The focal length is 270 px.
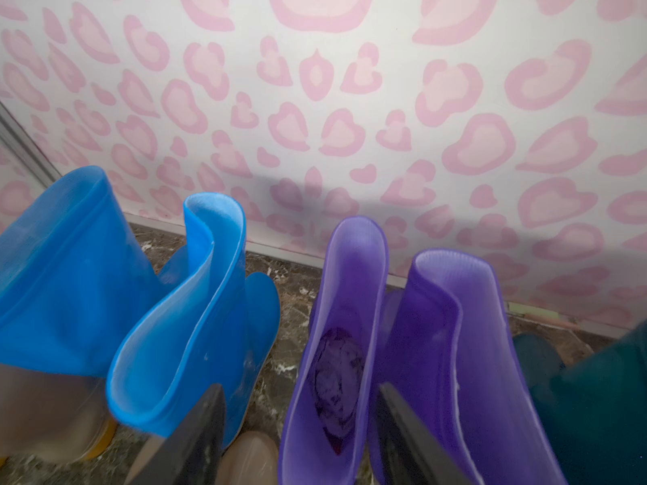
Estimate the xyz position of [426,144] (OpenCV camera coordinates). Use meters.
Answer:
(0.123, -0.111, 0.343)

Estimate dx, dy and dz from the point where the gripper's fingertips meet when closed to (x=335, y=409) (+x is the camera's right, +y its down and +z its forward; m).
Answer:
(0.021, 0.116, 0.198)

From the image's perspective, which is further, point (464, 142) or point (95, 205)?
point (464, 142)

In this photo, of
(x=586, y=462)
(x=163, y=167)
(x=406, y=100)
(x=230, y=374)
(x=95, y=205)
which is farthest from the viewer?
(x=163, y=167)

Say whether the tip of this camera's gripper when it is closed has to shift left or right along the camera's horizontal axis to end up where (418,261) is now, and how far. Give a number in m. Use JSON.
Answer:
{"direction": "right", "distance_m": 0.075}

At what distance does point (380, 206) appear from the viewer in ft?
1.40

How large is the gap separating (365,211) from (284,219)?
148 mm

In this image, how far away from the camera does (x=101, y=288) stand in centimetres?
24.1

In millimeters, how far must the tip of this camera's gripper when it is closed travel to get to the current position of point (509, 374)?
124

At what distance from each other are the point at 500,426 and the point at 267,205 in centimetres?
41.2

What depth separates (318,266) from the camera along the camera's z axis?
0.53 m

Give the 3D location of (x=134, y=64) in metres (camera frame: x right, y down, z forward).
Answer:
(-0.255, -0.223, 0.341)

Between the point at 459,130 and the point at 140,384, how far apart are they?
0.37m

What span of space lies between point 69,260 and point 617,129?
0.52m

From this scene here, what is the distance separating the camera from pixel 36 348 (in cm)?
19.1

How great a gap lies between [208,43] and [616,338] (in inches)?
28.50

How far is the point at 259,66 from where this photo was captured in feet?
1.04

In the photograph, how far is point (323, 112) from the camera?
34.0 centimetres

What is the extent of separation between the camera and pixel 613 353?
204 mm

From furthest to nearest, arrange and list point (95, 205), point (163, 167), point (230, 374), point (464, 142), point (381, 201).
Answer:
point (163, 167)
point (381, 201)
point (464, 142)
point (230, 374)
point (95, 205)

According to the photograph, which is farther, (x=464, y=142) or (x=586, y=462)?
(x=464, y=142)

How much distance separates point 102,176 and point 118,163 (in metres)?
0.32

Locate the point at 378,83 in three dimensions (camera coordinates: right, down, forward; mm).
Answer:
(59, -163, 306)

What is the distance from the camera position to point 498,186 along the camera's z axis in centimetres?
36.5

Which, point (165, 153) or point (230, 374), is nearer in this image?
point (230, 374)

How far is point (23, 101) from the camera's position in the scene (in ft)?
1.38

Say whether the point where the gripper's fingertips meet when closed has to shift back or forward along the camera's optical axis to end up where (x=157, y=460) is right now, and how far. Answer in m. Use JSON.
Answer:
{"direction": "back", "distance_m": 0.036}
